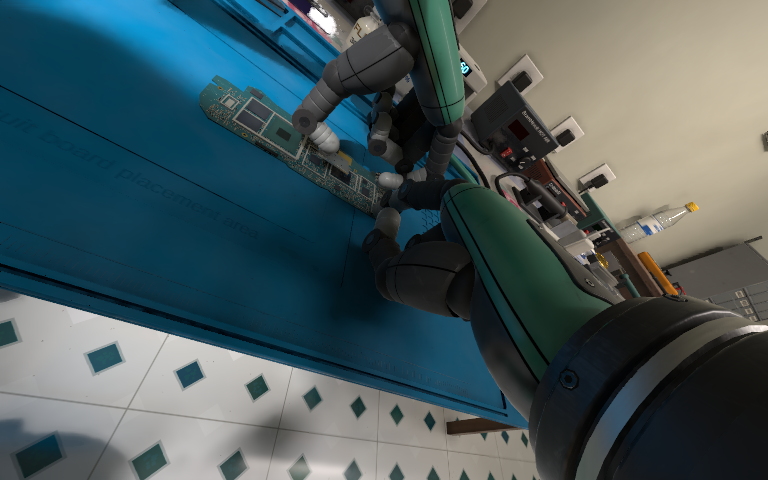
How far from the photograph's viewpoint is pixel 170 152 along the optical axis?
14.0cm

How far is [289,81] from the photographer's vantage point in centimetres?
24.4

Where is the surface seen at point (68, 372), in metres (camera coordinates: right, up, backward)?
(-0.608, -0.255, -0.536)

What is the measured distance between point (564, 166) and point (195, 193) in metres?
1.062

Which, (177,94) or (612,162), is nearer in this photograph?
(177,94)

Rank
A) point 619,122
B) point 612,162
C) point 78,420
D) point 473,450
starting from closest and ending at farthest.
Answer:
point 78,420
point 619,122
point 612,162
point 473,450

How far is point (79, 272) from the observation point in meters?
0.096

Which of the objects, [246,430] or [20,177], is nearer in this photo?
[20,177]

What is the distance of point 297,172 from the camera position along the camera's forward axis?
0.627 ft

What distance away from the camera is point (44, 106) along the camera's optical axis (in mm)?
114

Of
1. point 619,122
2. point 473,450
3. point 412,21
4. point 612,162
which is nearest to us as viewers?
point 412,21

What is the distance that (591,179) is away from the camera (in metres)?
0.934

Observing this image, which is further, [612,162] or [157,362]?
[612,162]

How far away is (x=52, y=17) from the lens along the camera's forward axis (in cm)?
13.5

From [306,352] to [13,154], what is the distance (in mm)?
132

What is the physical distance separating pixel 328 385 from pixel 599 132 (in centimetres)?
111.2

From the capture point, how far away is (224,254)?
0.430 ft

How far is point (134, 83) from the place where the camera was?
14.6cm

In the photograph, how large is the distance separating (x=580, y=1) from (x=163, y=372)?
4.064 feet

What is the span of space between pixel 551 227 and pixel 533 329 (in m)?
0.709

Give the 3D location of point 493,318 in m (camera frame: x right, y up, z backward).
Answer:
(0.031, -0.022, -0.080)

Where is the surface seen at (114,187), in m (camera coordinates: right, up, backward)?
(-0.113, 0.022, -0.117)

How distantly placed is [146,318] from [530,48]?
0.884 metres
